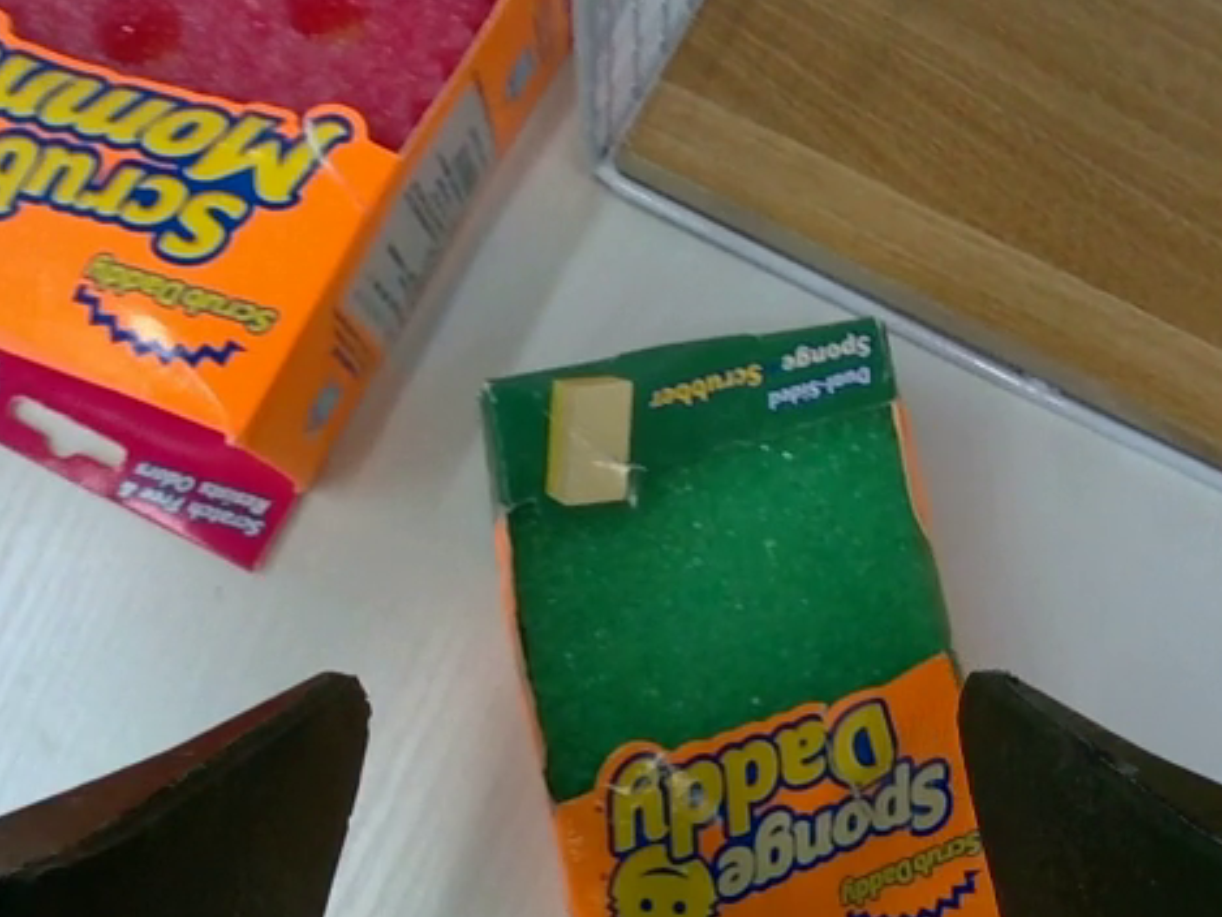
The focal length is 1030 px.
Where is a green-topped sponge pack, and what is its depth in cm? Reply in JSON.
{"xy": [736, 715], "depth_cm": 16.4}
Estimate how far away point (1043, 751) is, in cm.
12.0
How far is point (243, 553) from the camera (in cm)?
21.1
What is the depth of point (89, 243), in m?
0.178
